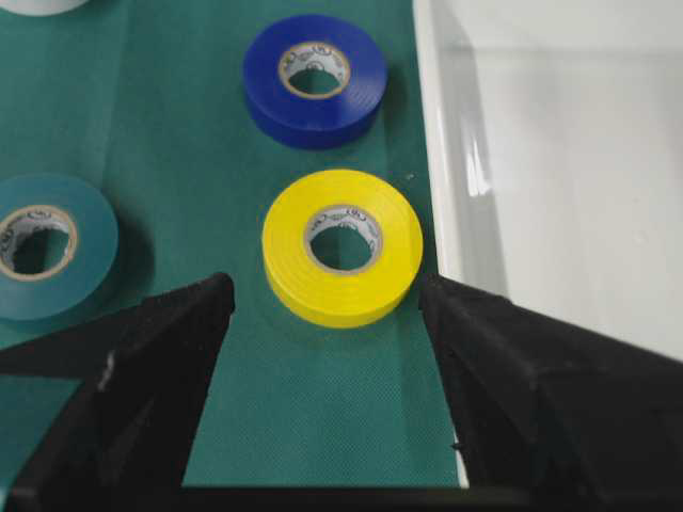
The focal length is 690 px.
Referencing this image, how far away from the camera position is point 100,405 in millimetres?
87

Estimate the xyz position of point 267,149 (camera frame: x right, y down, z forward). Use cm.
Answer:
(-3.6, -6.0, 35.5)

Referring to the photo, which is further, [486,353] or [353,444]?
[353,444]

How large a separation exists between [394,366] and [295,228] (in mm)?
77

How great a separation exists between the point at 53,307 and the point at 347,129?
16.1 centimetres

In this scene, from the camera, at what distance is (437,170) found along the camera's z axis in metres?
0.31

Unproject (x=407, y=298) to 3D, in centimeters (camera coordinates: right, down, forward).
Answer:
(3.3, 1.5, 32.7)

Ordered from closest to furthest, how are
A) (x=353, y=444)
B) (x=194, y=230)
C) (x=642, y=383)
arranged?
(x=642, y=383), (x=353, y=444), (x=194, y=230)

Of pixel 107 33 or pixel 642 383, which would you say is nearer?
pixel 642 383

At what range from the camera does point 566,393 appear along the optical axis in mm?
86

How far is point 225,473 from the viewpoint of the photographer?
28.8cm

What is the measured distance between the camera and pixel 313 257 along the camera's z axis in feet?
1.02

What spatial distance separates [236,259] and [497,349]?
0.23m

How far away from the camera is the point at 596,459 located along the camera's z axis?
0.08m

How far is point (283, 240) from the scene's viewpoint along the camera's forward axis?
0.31 meters

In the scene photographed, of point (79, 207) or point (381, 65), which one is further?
point (381, 65)

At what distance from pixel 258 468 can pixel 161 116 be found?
185 mm

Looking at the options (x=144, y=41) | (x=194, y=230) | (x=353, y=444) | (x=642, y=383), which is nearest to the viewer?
(x=642, y=383)

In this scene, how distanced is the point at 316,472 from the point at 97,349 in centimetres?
20.8

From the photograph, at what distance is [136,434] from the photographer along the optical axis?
4.71 inches

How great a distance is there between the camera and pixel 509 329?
11.1cm

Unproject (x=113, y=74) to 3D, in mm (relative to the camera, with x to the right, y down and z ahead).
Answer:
(-119, -102, 368)

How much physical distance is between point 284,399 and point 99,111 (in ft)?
0.59
